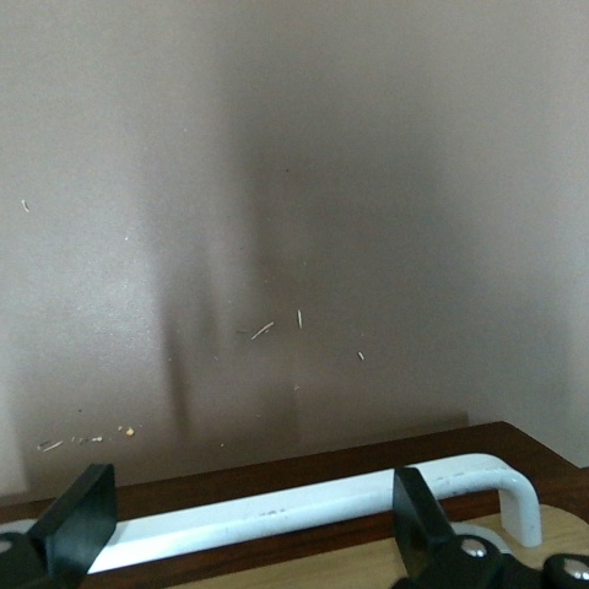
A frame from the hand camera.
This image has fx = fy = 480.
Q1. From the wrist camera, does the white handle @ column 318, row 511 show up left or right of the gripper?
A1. right

